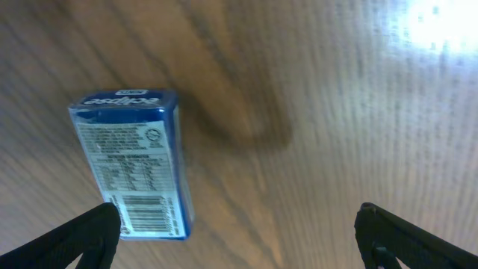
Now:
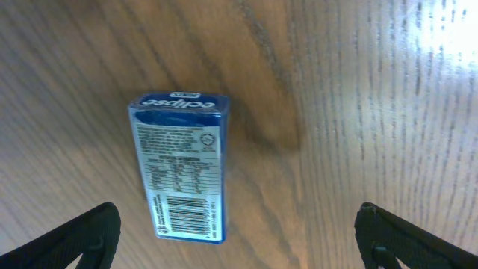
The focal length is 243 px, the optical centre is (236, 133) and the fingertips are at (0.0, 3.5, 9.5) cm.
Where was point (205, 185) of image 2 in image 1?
[159, 182]
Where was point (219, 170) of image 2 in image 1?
[170, 166]
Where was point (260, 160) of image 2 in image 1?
[218, 154]
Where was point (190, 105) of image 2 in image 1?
[133, 102]
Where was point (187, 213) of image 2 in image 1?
[146, 211]
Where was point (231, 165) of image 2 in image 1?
[190, 160]
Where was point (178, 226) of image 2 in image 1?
[139, 225]
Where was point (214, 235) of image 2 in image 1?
[177, 232]
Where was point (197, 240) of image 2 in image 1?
[161, 238]
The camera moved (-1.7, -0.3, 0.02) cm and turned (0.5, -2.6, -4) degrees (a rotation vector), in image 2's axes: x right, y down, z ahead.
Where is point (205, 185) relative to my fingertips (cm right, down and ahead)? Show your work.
In image 1: (159, 182)
Lens distortion: small
Without the rotation = (159, 182) rotated by (-0.5, 2.6, 4) degrees = (168, 178)
Disparity in x = 168 - 205 = -37 px
Pixels from centre = 168 - 236 = -68 px
Depth = (focal length · move right - pixels from centre · move ahead) / disparity = (243 · (-1.7) - (-68) · 0.02) / (-37) = (-413.1 - (-1.36)) / (-37) = -411.74 / (-37) = 11.1 cm
Right of the camera = (x - centre x) · depth / focal length = (205 - 236) · 11.1 / 243 = -1.4 cm
Down from the camera = (y - centre y) · depth / focal length = (185 - 133) · 11.1 / 243 = 2.4 cm
Offset = (right, down, depth) - fingertips = (-1.4, 2.4, 11.1) - (0.0, 3.5, 9.5) = (-1.4, -1.1, 1.6) cm
Between the fingers? no
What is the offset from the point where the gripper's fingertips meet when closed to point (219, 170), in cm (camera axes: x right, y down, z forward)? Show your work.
In image 1: (170, 166)
Lens distortion: small
Without the rotation = (170, 166) rotated by (-0.5, 2.6, 4) degrees = (179, 164)
Disparity in x = 179 - 219 = -40 px
Pixels from centre = 179 - 236 = -57 px
Depth = (focal length · move right - pixels from centre · move ahead) / disparity = (243 · (-1.7) - (-57) · 0.02) / (-40) = (-413.1 - (-1.14)) / (-40) = -411.96 / (-40) = 10.3 cm
Right of the camera = (x - centre x) · depth / focal length = (219 - 236) · 10.3 / 243 = -0.7 cm
Down from the camera = (y - centre y) · depth / focal length = (170 - 133) · 10.3 / 243 = 1.6 cm
Offset = (right, down, depth) - fingertips = (-0.7, 1.6, 10.3) - (0.0, 3.5, 9.5) = (-0.7, -1.9, 0.8) cm
Between the fingers? no
